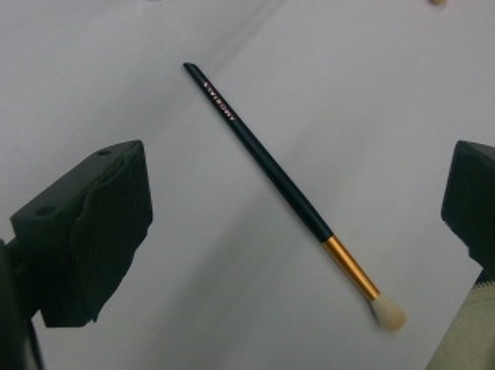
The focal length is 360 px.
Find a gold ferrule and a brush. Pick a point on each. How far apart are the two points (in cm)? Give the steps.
Gold ferrule: pixel (333, 244), depth ≈ 17.0 cm
Brush: pixel (390, 316), depth ≈ 17.1 cm
Offset across the image ≈ 4.5 cm
Depth offset = 17.1 − 17.0 = 0.1 cm
Distance = √(offset across the image² + depth offset²) = √(4.5² + 0.1²) = 4.5 cm
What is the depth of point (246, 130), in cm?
17.5
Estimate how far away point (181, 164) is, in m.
0.168
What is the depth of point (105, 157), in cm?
8.7
